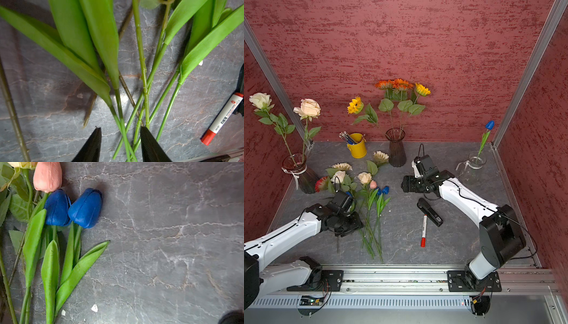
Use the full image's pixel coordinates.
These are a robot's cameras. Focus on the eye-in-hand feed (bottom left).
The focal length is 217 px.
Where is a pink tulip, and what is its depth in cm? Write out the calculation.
Location: (47, 173)
Endpoints: (35, 170), (62, 176)
Apparent span = √((62 − 35)² + (176 − 170)²) = 28 px
Actual span ≈ 3.3 cm
Depth = focal length × actual span ÷ apparent span = 217 × 3.3 ÷ 28 = 25.6 cm
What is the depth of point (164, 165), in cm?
23.4
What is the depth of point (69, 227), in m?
0.283
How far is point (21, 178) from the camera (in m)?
0.295
